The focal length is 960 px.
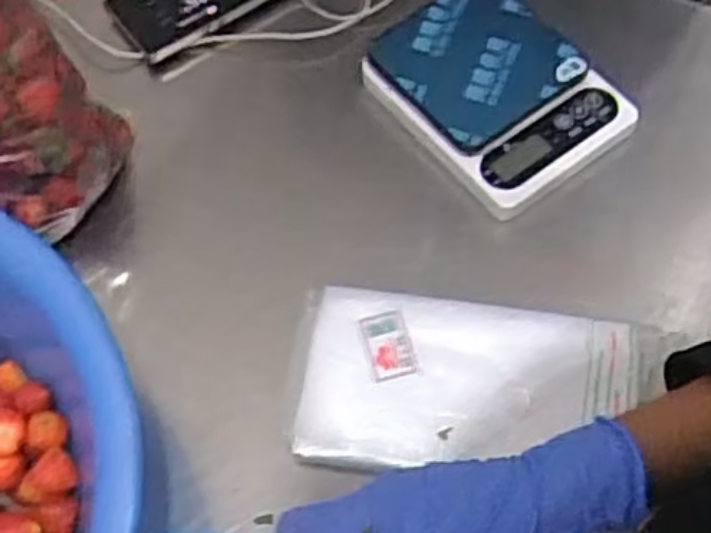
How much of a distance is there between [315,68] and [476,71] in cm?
12.8

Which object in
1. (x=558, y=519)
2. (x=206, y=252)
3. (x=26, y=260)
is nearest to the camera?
(x=558, y=519)

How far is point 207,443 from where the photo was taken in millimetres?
617

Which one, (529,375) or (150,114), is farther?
(150,114)

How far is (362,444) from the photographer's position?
59.6 cm

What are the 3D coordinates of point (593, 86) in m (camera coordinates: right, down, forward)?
(0.179, -0.135, 0.725)

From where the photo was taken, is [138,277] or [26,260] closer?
[26,260]

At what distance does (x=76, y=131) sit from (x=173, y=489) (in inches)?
9.39

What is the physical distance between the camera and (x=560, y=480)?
38.7 centimetres

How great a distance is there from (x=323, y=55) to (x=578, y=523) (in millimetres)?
493

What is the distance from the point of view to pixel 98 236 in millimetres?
716

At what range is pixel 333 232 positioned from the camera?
2.325 ft

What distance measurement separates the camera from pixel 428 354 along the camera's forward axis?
622mm

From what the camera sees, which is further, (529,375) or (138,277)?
(138,277)

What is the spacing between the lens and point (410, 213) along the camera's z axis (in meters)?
0.70

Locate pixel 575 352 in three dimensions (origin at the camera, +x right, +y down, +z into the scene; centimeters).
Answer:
(14.3, 5.6, 62.0)

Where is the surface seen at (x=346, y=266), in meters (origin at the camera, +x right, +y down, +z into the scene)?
(-0.006, 0.000, 0.708)

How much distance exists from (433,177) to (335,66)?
13.3 centimetres

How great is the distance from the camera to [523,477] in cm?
39.2

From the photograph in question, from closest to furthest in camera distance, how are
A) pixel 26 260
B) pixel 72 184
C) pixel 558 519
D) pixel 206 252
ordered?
pixel 558 519 → pixel 26 260 → pixel 72 184 → pixel 206 252

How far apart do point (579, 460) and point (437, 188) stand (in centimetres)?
33.9

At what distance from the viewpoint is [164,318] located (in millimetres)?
683

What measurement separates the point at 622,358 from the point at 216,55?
0.40 meters
